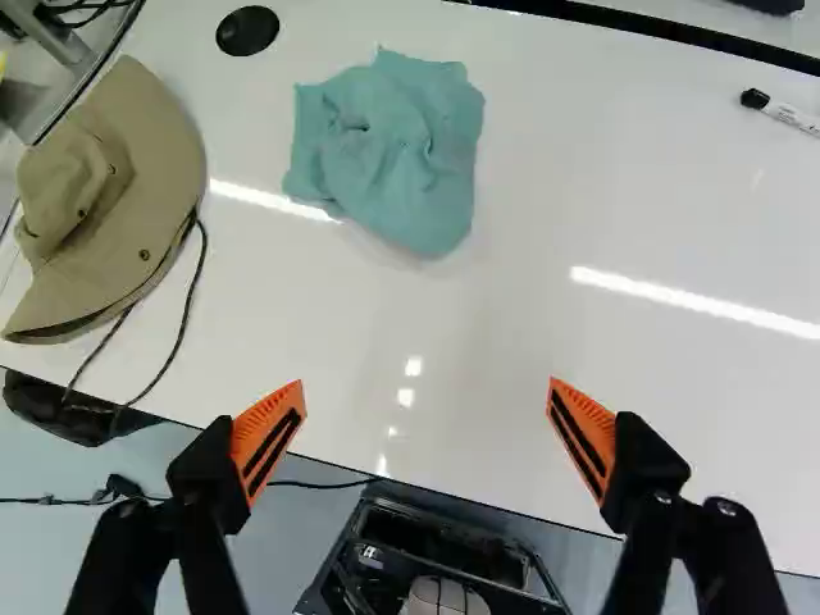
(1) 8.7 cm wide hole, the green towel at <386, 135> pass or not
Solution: no
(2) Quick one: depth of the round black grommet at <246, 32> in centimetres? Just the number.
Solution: 39.8
